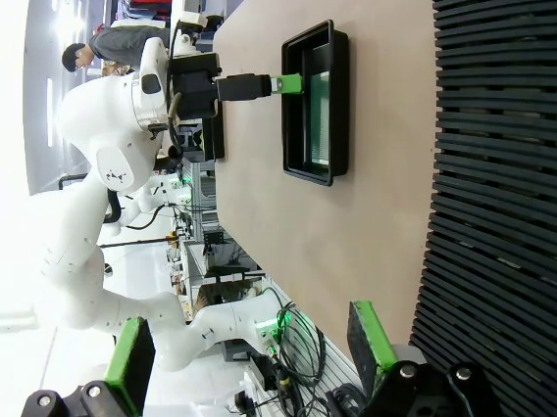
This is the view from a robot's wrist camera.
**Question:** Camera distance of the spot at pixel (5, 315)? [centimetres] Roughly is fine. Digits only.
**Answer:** 339

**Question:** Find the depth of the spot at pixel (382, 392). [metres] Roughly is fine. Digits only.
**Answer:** 0.08

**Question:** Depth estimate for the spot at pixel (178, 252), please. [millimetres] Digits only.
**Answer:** 2714

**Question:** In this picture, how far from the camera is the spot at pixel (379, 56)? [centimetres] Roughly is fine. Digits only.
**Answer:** 33

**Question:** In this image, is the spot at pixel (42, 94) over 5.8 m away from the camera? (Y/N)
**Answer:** N.

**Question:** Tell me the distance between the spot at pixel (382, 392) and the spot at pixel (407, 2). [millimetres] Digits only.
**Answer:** 324

